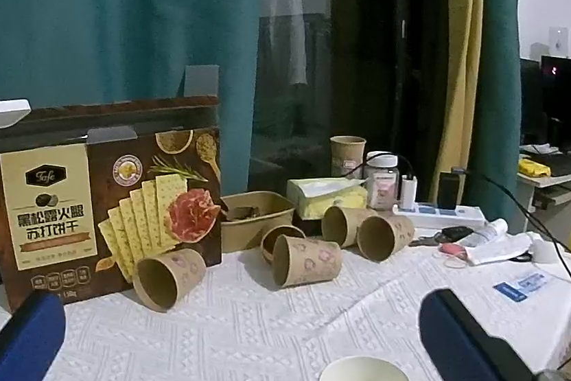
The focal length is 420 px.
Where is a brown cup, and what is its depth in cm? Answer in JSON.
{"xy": [162, 279], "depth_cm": 55.1}
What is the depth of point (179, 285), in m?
0.510
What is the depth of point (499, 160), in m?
1.120
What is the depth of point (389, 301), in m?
0.535
